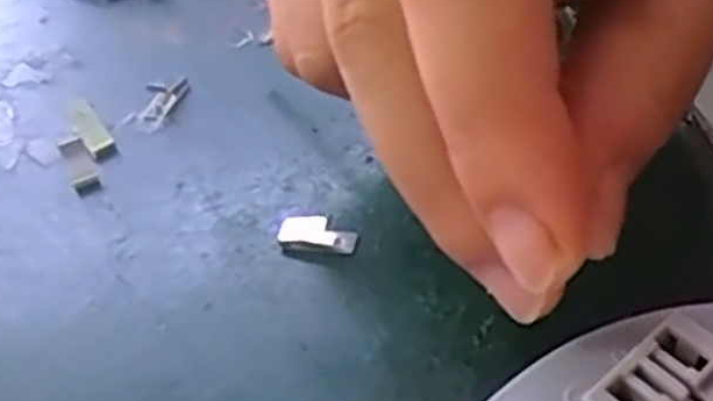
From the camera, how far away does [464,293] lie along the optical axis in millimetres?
169

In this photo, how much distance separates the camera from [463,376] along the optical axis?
156 millimetres

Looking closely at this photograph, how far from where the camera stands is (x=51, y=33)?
246 millimetres

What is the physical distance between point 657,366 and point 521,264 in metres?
0.027

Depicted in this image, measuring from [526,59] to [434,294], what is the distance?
67 millimetres

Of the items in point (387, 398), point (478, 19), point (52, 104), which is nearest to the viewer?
point (478, 19)

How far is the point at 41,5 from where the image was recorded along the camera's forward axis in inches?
10.10

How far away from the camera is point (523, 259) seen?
0.385 ft

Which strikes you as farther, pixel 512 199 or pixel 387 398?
pixel 387 398

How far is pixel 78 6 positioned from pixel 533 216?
179 mm

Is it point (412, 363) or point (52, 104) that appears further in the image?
point (52, 104)

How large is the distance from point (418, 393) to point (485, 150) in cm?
5.6

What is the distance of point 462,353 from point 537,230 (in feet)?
0.163

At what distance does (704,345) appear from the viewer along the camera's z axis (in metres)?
0.128

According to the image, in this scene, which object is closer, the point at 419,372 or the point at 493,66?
the point at 493,66

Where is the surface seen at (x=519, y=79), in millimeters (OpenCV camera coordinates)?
(20, -15, 112)

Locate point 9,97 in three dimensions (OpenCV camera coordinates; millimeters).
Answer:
(-81, -25, 225)

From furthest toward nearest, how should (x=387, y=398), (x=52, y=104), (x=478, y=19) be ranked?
(x=52, y=104)
(x=387, y=398)
(x=478, y=19)

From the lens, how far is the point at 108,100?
0.725 ft

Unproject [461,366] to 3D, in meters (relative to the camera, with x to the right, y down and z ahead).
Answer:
(0.018, 0.028, 0.158)

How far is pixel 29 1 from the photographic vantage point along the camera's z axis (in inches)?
10.11

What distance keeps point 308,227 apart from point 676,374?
7.9 cm

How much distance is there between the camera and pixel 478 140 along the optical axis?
0.114 metres
